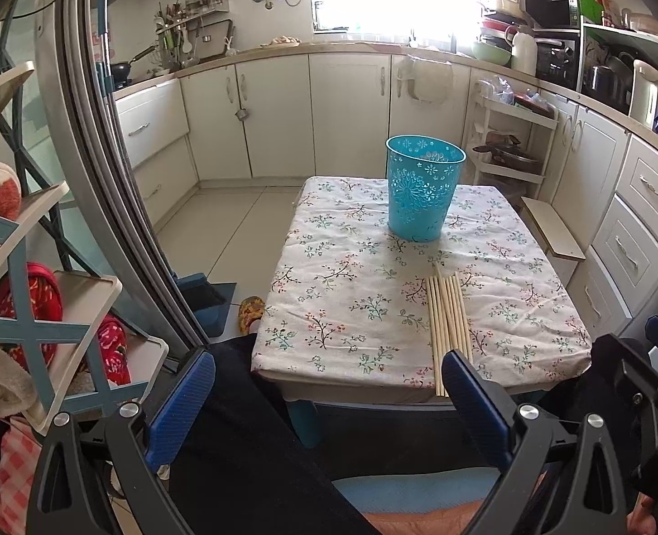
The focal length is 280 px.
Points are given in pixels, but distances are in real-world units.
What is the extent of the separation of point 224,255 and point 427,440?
3.307 feet

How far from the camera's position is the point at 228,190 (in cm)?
154.1

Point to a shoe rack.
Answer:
(21,288)

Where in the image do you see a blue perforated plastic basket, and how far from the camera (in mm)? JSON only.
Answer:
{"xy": [423, 192], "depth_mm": 398}

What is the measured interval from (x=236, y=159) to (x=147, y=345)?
1259 mm

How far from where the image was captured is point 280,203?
4.618 ft

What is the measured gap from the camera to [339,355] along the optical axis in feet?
1.025

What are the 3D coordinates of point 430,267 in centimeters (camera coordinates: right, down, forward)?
(16.2, 0.0, 42.4)

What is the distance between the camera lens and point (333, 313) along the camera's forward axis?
0.361 metres

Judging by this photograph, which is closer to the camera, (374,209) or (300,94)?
(374,209)

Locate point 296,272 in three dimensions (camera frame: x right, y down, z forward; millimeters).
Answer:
(-48, 7, 420)

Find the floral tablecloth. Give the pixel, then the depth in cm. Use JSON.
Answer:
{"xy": [351, 305], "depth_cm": 37.1}

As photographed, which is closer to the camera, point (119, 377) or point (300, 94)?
point (119, 377)

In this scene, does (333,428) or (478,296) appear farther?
(333,428)

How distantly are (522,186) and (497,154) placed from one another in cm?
26.4

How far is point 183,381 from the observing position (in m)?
0.084

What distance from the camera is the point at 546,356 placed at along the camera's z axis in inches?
10.93

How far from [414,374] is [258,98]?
136.5 centimetres

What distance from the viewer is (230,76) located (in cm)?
107.8

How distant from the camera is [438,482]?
0.791 feet
